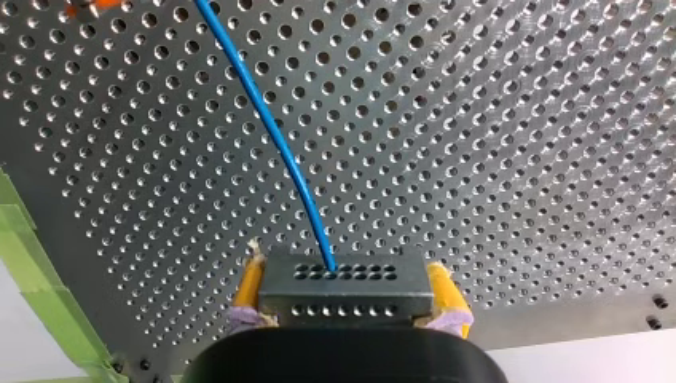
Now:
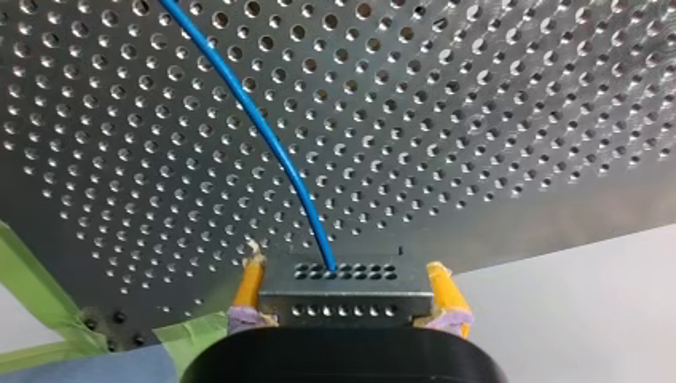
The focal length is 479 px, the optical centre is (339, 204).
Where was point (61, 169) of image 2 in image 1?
[127, 253]
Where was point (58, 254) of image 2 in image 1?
[104, 313]
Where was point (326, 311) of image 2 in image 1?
moved
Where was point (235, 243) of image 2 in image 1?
hidden
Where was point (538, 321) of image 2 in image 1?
out of view
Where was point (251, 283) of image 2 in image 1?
on the gripper
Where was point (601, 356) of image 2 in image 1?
out of view
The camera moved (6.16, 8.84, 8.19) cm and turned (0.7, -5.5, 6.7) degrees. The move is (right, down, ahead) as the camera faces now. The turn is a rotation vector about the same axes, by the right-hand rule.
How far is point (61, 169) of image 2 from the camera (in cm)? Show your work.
In image 1: (127, 253)
Lens distortion: small
Without the rotation = (127, 253) rotated by (-0.7, 5.5, -6.7) degrees = (187, 278)
Parallax in x = 187 − 61 = 126 px
Pixels from centre = 187 − 339 = -152 px
Depth = (focal length × move right − pixels from centre × move ahead) ÷ parallax = (479 × 6.16 − (-152) × 8.19) ÷ 126 = (2950.64 − (-1244.88)) ÷ 126 = 4195.52 ÷ 126 = 33.3 cm
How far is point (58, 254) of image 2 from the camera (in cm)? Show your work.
In image 1: (104, 313)
Lens distortion: small
Without the rotation = (104, 313) rotated by (-0.7, 5.5, -6.7) degrees = (172, 338)
Parallax in x = 172 − 58 = 114 px
Pixels from centre = 172 − 339 = -167 px
Depth = (focal length × move right − pixels from centre × move ahead) ÷ parallax = (479 × 6.16 − (-167) × 8.19) ÷ 114 = (2950.64 − (-1367.73)) ÷ 114 = 4318.37 ÷ 114 = 37.9 cm
